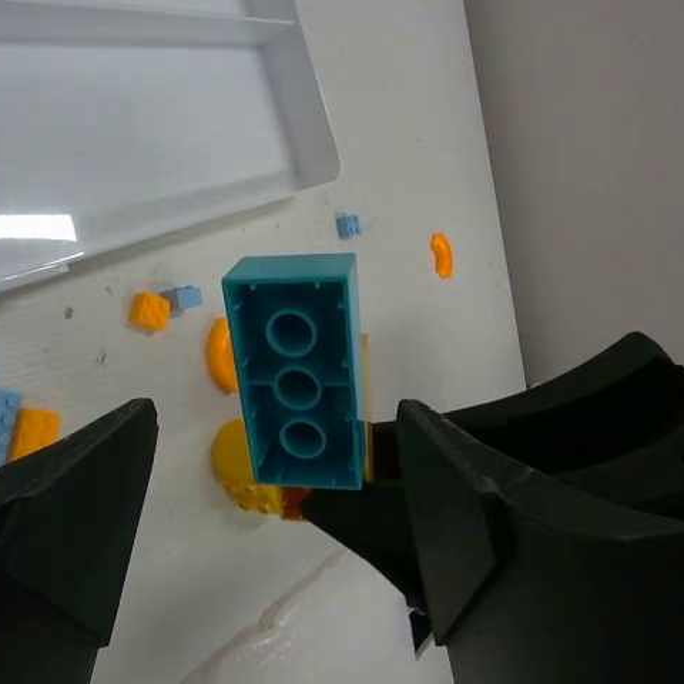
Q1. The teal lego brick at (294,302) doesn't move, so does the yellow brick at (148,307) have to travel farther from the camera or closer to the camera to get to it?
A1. closer

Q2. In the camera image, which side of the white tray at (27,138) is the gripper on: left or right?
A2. right

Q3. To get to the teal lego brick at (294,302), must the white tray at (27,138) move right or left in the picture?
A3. right

